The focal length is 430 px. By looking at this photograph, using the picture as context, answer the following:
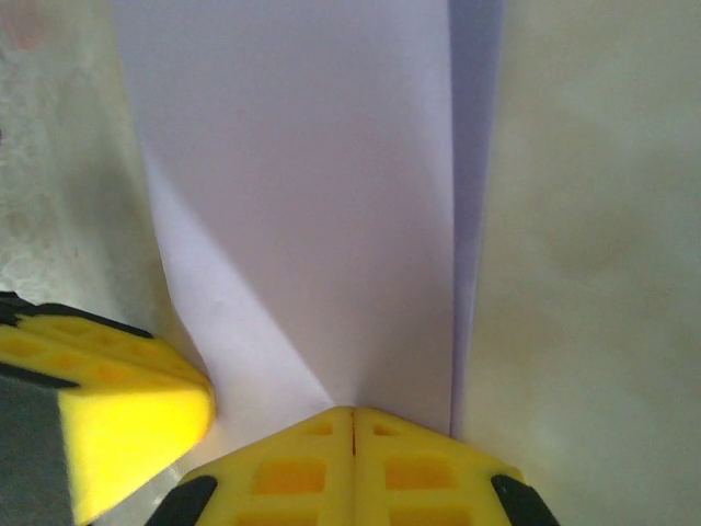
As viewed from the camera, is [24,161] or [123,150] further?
[24,161]

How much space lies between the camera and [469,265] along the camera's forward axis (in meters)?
0.069

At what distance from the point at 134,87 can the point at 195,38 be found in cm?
3.8

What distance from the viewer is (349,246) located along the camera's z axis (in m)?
0.084

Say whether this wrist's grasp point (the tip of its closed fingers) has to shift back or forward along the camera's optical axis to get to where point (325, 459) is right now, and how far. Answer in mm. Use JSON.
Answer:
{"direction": "back", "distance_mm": 24}

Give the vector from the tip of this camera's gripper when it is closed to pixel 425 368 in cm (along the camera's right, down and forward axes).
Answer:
(1.3, -1.7, -1.5)

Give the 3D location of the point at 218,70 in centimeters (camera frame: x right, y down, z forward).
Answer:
(-3.1, -4.6, 10.0)

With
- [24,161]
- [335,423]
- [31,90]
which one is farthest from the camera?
[24,161]

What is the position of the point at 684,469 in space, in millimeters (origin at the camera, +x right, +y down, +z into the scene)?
(43, 26, 55)

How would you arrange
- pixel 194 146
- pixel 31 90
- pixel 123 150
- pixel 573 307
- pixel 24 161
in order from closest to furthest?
pixel 573 307
pixel 194 146
pixel 123 150
pixel 31 90
pixel 24 161

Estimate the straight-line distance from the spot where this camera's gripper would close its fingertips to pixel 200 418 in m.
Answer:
0.060

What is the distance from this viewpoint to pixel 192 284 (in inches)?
5.14

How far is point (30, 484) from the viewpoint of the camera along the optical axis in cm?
10.3

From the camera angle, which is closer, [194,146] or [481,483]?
[481,483]

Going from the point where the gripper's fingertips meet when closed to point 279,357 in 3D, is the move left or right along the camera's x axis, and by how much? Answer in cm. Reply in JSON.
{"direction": "left", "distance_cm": 1.8}

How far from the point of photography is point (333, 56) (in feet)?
0.251

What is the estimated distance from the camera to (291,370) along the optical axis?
0.106 meters

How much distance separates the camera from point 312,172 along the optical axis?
0.086 metres

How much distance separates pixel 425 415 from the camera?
0.081m

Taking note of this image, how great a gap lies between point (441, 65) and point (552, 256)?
33 mm

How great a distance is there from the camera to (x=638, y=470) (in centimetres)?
5.9

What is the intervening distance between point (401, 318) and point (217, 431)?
91mm

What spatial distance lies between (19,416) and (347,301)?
3.30 inches

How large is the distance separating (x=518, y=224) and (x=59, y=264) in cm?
23.4

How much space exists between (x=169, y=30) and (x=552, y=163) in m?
0.103

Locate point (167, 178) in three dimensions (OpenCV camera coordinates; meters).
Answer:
(-0.054, -0.027, 0.127)

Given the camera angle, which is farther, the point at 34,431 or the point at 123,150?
the point at 123,150
